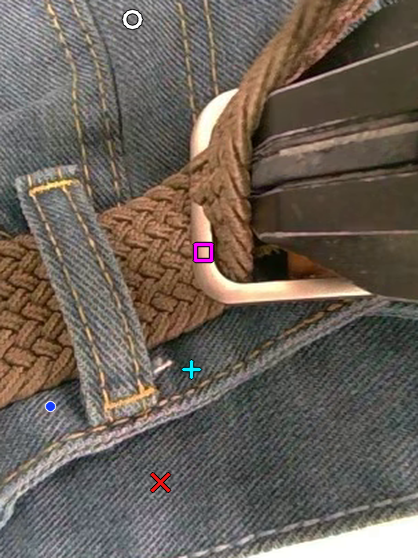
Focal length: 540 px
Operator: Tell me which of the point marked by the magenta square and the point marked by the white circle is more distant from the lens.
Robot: point marked by the white circle
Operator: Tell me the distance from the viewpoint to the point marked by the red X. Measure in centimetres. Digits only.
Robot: 11.0
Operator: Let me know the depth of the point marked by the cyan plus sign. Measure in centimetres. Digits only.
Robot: 10.5
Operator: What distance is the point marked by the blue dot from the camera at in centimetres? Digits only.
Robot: 10.5
